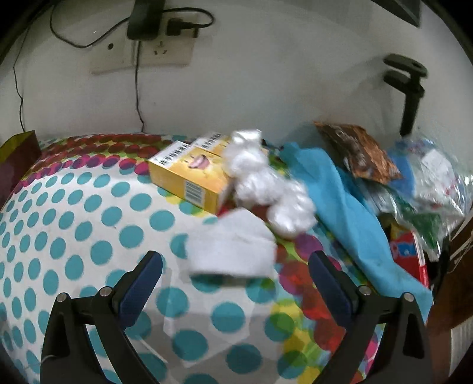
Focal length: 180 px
Is the gripper opening of 4 centimetres too narrow to fit around the folded white cloth at (231, 251)? -> yes
When the folded white cloth at (231, 251) is the comparison point, does the brown snack bag at (358, 154) sit farther from the camera or closer to it? -> farther
Considering the location of the blue cloth at (349, 213), what displacement along the camera's left/right, up/down and forward/back would the brown snack bag at (358, 154) need to reach it? -> 4.5 centimetres left, 7.2 centimetres down and 3.6 centimetres back
which way does the brown snack bag at (358, 154) move in the image to get to the folded white cloth at (231, 251), up or down? -> down
Horizontally, relative to the folded white cloth at (231, 251), is the brown snack bag at (358, 154) left or right in the picture? -> right
